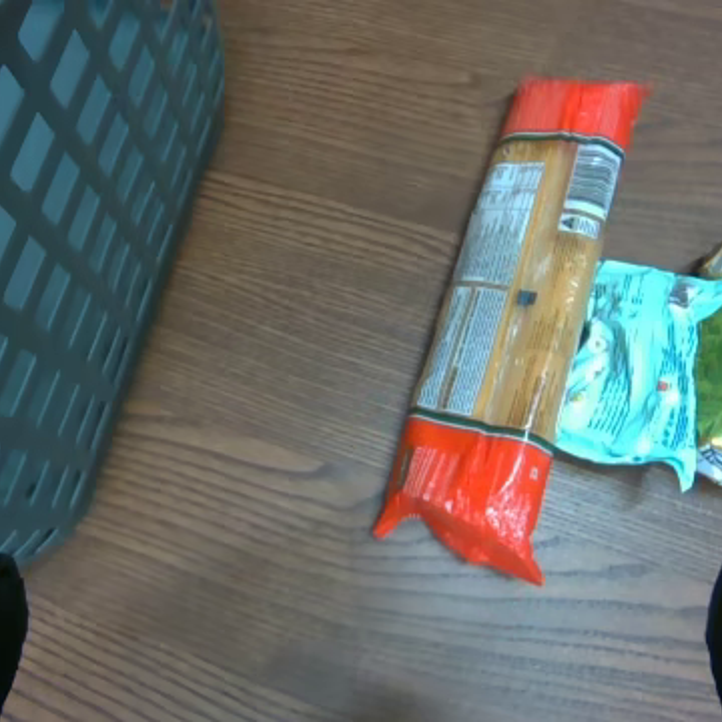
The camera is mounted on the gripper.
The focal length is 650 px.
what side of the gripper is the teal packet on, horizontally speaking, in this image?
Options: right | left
right
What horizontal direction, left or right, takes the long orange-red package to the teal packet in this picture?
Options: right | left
right
